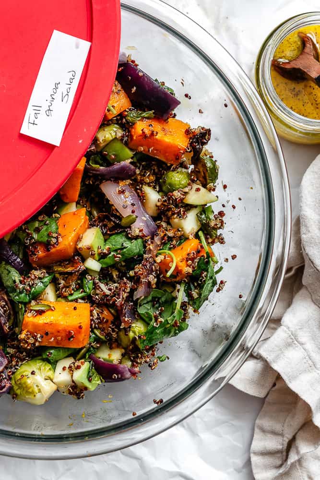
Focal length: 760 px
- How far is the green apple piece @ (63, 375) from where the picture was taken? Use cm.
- About 44.3 centimetres.
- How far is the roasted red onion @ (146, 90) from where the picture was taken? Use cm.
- About 45.2 centimetres.
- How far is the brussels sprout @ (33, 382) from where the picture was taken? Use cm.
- About 43.5 centimetres.
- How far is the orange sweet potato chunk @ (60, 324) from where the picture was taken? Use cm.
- About 42.8 centimetres.
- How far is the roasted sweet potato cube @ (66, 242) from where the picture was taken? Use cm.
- About 43.6 centimetres.
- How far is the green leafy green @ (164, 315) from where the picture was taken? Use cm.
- About 45.7 centimetres.
